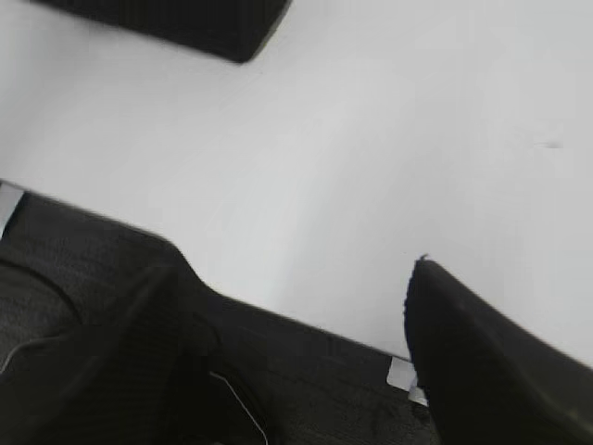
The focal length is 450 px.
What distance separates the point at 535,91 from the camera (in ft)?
1.171

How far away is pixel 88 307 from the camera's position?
1.039m

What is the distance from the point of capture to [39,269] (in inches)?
42.12

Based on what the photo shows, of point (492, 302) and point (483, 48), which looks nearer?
point (492, 302)

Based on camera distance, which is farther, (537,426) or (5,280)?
(5,280)

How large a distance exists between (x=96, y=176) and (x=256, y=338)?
73.4 centimetres

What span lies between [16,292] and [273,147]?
950mm

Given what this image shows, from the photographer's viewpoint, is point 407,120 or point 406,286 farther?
point 407,120

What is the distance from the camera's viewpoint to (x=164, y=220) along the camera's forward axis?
0.331 meters

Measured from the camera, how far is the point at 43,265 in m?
1.072

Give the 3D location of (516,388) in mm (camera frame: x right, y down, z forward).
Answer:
(32, 27, 67)

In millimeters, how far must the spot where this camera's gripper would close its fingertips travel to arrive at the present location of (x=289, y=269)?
198

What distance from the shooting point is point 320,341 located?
0.998 meters

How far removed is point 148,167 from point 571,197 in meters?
0.310

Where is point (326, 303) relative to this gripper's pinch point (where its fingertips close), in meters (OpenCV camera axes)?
(0.020, 0.041, 0.189)

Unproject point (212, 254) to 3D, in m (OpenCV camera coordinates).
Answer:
(-0.061, 0.035, 0.322)

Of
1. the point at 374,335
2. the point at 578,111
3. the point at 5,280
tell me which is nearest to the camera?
the point at 374,335

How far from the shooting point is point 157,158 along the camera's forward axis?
34.7cm

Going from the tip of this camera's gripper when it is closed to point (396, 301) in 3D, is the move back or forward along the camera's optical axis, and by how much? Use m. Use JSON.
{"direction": "forward", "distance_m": 0.188}

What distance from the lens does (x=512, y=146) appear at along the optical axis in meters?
0.343

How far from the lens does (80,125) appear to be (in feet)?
1.171

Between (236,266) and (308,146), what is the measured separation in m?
0.106

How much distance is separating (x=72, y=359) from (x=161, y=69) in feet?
1.089

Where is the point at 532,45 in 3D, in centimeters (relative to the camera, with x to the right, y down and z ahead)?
(18.8, -12.9, 36.9)

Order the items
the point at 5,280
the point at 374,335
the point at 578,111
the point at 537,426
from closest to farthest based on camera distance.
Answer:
the point at 537,426, the point at 374,335, the point at 578,111, the point at 5,280

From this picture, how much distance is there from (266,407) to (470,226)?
77.8cm

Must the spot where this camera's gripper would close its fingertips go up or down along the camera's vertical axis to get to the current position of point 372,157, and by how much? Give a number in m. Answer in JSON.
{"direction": "up", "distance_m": 0.062}
